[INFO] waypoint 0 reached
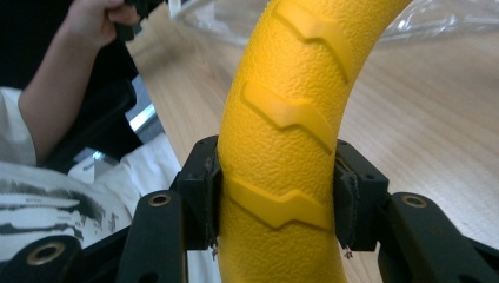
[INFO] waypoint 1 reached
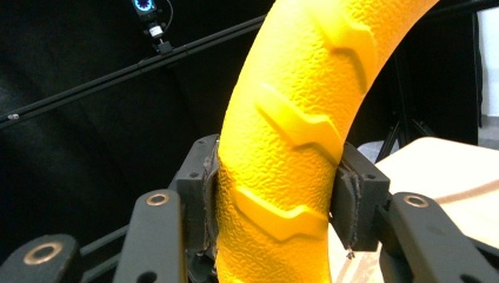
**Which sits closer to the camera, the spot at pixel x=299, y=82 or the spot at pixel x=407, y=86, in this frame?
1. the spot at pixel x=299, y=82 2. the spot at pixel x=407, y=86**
1

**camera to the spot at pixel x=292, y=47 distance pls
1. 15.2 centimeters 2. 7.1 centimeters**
2

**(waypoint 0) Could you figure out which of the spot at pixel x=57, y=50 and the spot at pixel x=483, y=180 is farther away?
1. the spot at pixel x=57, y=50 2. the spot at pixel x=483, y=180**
1

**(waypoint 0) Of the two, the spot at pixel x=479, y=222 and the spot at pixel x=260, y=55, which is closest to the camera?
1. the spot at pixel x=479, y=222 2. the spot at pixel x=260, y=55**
2

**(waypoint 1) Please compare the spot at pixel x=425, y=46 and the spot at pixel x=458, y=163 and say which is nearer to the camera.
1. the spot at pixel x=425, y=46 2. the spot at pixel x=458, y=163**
2

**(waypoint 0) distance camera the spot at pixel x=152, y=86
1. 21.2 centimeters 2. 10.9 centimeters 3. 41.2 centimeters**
3

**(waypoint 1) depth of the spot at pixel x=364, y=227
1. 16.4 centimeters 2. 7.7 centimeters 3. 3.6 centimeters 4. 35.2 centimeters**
2

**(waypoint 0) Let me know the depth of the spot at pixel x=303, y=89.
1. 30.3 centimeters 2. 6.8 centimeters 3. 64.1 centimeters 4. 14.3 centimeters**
2

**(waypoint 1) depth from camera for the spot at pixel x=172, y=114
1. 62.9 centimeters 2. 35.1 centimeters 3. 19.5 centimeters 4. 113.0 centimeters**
4

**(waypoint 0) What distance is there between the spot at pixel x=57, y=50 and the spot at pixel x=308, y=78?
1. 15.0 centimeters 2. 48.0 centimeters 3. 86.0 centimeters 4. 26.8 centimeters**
2

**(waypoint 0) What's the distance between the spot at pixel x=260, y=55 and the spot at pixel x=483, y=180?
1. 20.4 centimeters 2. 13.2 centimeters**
1

